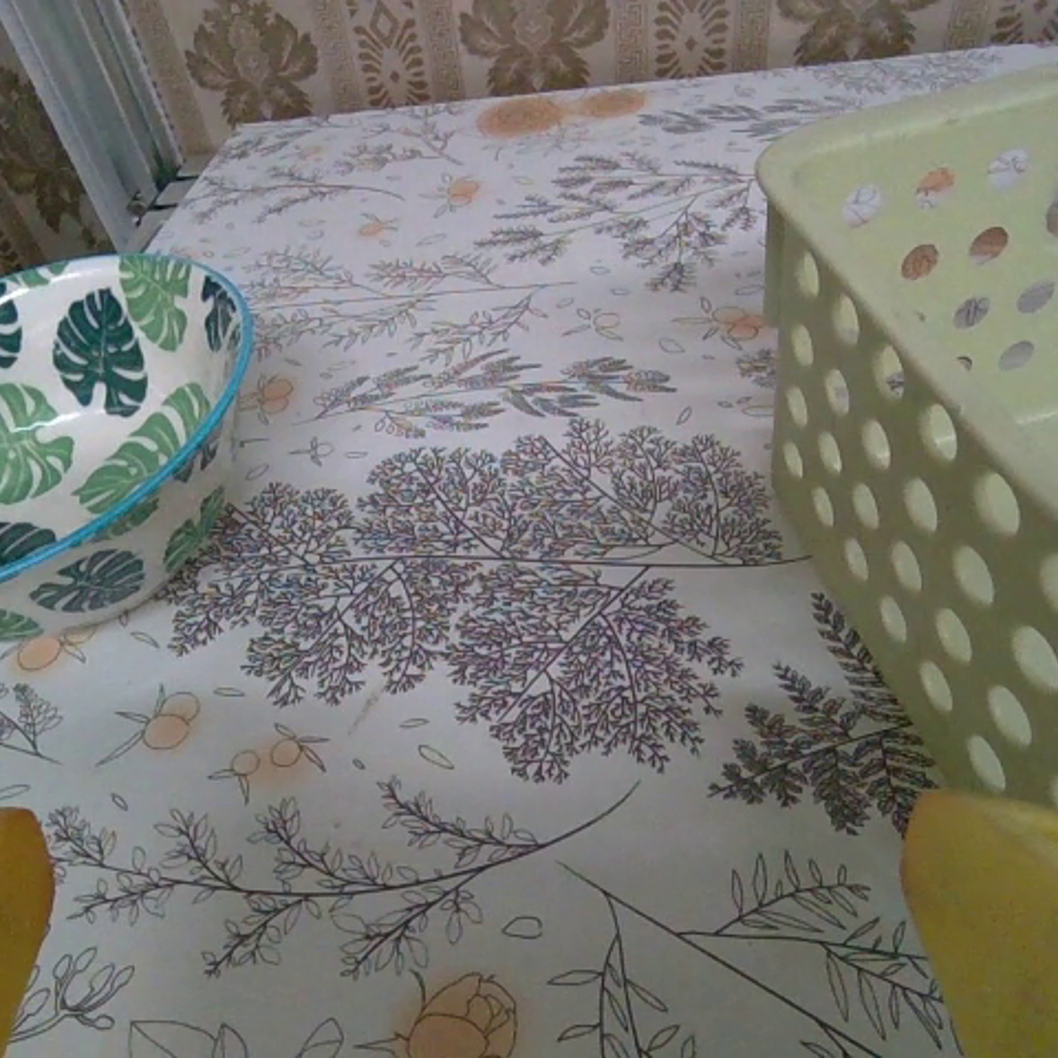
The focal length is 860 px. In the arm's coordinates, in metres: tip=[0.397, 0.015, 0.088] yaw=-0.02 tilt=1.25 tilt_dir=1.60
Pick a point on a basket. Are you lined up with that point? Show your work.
Basket: at (966, 413)
Going straight down, the gripper lands at: (535, 1028)
Offset right in the image: about 0.071 m
Offset up in the image: about 0.052 m
Image right, in the arm's axes = (cos(yaw), sin(yaw)) = (cos(-0.02), sin(-0.02)) = (1.000, -0.020)
Image up, in the arm's axes = (-sin(yaw), cos(yaw)) = (0.020, 1.000)
Move = offset right * image right + offset up * image up = 0.071 * (1.000, -0.020) + 0.052 * (0.020, 1.000) = (0.072, 0.051) m
Goal = tip + move = (0.397, 0.015) + (0.072, 0.051) = (0.469, 0.066) m
Distance to move = sqrt(0.072^2 + 0.051^2) = 0.088 m
Lined up (within 0.02 m)? 0.088 >= 0.02, so no
